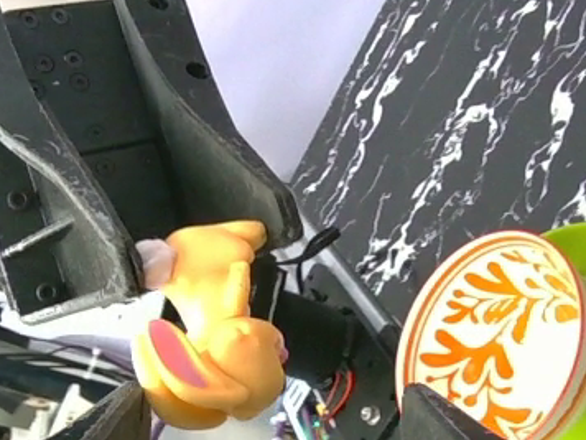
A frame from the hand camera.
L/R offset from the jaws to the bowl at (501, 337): 5 inches to the right
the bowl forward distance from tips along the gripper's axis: 5 inches
